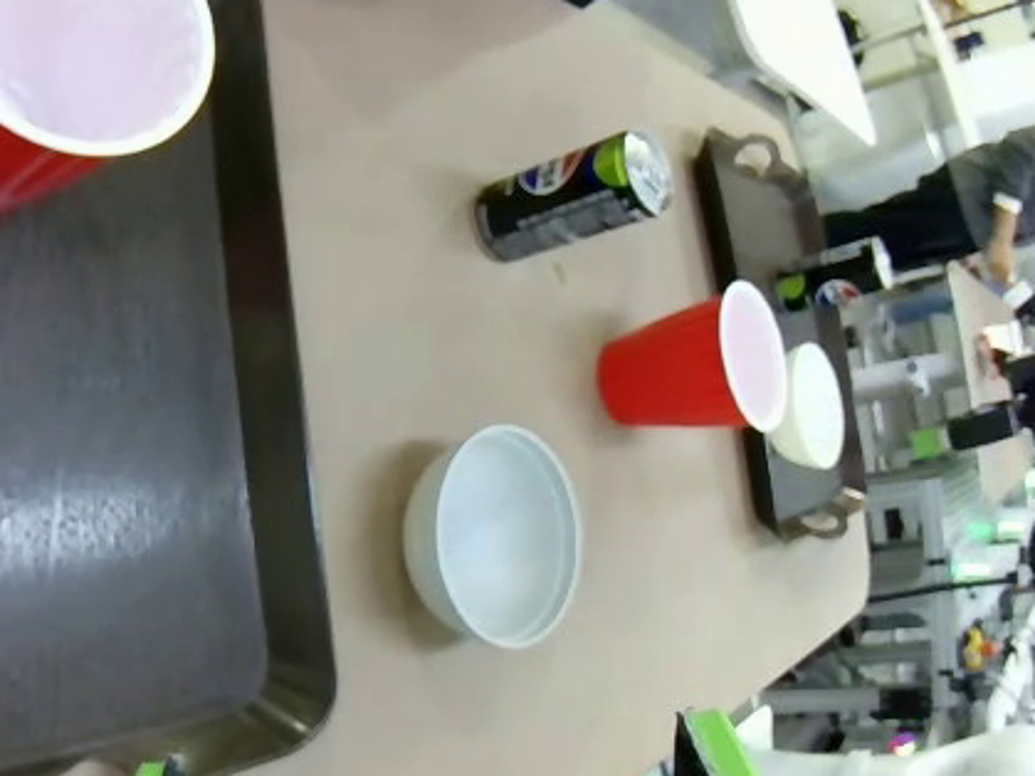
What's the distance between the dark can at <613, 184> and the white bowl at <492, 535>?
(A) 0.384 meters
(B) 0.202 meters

(B)

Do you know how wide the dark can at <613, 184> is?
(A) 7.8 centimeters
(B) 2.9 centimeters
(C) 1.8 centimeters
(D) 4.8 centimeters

(D)

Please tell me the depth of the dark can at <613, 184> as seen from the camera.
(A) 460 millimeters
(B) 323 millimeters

(A)

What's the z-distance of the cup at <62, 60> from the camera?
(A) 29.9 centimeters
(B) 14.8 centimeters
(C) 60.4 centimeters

(A)

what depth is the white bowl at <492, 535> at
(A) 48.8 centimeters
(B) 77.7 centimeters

(A)

